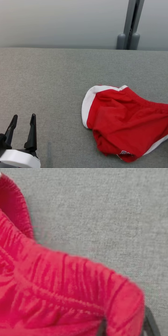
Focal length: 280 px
Q: Is the spot at pixel (153, 300) less than 9.5 centimetres away from where the picture was taken?
A: No
Q: Along the viewing direction, how far away is the spot at pixel (112, 286) (cm)?
A: 11.6 centimetres
Q: How far does the spot at pixel (163, 270) lie from the point of view of this shot (cm)?
A: 15.9 centimetres
Q: what depth is the spot at pixel (78, 325) at
In cm, please.
A: 13.3 centimetres
Q: Please estimate how far the spot at pixel (58, 179) lies from the spot at pixel (110, 287). In cm, please.
A: 14.4 centimetres
Q: closer to camera: the spot at pixel (58, 179) or the spot at pixel (110, 287)?
A: The spot at pixel (110, 287)
